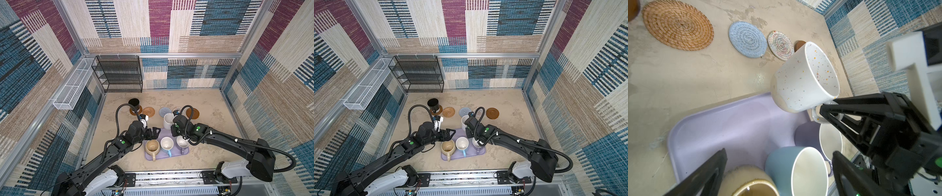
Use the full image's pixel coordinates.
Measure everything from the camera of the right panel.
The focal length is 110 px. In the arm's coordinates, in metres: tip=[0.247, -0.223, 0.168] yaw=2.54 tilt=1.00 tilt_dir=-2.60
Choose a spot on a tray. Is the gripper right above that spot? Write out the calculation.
Tray: at (729, 122)
Where the gripper would land: (733, 151)
Error right in the picture ≈ -0.016 m
Error up in the picture ≈ 0.051 m
Picture right, in the arm's axes = (cos(yaw), sin(yaw)) = (cos(2.54), sin(2.54)) = (-0.824, 0.566)
Picture up, in the arm's axes = (-sin(yaw), cos(yaw)) = (-0.566, -0.824)
Move = error right × picture right + error up × picture up = -0.016 × (-0.824, 0.566) + 0.051 × (-0.566, -0.824) = (-0.016, -0.051) m
Goal = tip + move = (0.247, -0.223) + (-0.016, -0.051) = (0.231, -0.274) m
Distance to move = √((-0.016)² + (-0.051)²) = 0.053 m
Lined up (within 0.02 m)? 0.053 ≥ 0.02, so no
